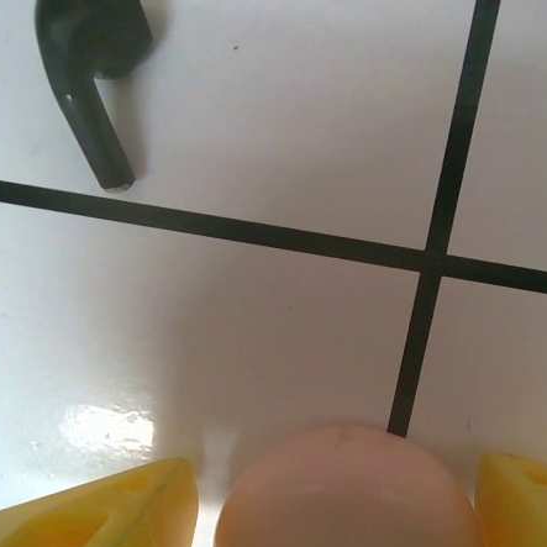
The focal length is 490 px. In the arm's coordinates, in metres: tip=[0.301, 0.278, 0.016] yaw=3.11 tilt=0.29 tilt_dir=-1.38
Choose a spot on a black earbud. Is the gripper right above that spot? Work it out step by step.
Black earbud: pixel (90, 40)
Where the gripper would land: (335, 481)
Gap right in the image ~ -0.037 m
Gap up in the image ~ 0.079 m
Image right, in the arm's axes = (cos(yaw), sin(yaw)) = (cos(3.11), sin(3.11)) = (-1.000, 0.032)
Image up, in the arm's axes = (-sin(yaw), cos(yaw)) = (-0.032, -1.000)
Move = gap right * image right + gap up * image up = -0.037 * (-1.000, 0.032) + 0.079 * (-0.032, -1.000) = (0.034, -0.080) m
Target = tip + move = (0.301, 0.278) + (0.034, -0.080) = (0.335, 0.198) m
Distance to move = sqrt(0.034**2 + (-0.080)**2) = 0.087 m
Lined up (within 0.02 m)? 0.087 >= 0.02, so no
